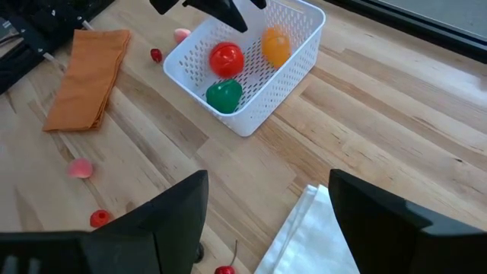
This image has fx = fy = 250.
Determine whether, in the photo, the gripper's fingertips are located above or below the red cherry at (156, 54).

In the photo, the gripper's fingertips are below the red cherry at (156, 54).

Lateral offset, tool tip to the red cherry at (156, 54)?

Just about 181 millimetres left.

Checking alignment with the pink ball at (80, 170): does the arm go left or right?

Left!

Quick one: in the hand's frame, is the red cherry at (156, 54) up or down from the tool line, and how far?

A correction of 40 millimetres up.

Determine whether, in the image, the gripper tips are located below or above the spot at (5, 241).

The gripper tips appear above the spot at (5, 241) in the image.

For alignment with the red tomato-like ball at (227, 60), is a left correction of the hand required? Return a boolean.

True

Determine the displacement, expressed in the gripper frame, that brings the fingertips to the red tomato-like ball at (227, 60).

It's 43 millimetres left, 34 millimetres up and 291 millimetres forward in the gripper's frame.

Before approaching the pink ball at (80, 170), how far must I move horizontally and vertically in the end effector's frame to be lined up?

To center the pink ball at (80, 170) on the tool axis, the gripper moves 270 millimetres left and 124 millimetres down.

